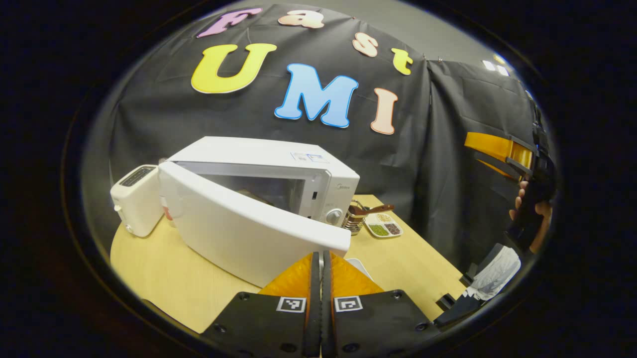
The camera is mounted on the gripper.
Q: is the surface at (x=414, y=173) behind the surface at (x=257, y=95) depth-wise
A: Yep
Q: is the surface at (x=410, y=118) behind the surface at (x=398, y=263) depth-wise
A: Yep
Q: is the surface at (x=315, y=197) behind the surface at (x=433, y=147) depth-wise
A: Nope
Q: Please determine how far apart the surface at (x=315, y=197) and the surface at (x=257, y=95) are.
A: 52.3 cm
